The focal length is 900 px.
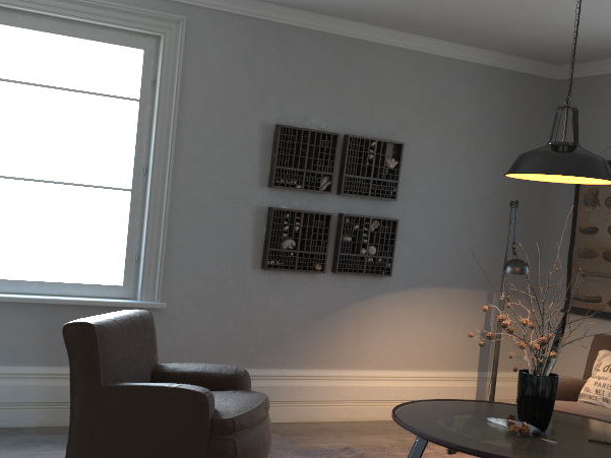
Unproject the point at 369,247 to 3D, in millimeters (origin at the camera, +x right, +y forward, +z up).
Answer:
(442, 6346, -129)

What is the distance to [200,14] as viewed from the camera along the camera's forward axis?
5664 mm

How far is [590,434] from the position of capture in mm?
4353

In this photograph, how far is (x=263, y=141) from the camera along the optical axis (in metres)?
5.94

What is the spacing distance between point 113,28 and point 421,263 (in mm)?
2763

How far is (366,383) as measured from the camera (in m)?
6.42

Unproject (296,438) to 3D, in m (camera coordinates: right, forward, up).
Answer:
(-0.06, 5.66, -1.32)

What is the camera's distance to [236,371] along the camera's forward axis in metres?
4.74

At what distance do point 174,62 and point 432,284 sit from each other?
2.53 metres

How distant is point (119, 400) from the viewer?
13.5ft

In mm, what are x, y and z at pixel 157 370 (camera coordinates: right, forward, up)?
(-798, 4785, -760)

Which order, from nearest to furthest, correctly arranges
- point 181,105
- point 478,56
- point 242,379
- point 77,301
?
point 242,379 → point 77,301 → point 181,105 → point 478,56

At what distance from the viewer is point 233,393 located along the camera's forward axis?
182 inches

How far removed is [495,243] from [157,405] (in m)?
3.65

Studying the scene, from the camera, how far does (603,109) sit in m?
6.82

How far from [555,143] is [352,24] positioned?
2.33 metres

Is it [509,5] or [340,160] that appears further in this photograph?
[340,160]

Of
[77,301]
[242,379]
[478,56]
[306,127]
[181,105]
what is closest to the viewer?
[242,379]

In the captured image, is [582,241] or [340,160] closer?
[340,160]

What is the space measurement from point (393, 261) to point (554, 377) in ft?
7.81

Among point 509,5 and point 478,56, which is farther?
point 478,56

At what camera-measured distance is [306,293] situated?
6.16 meters

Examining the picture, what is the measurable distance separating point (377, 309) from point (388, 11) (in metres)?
2.06
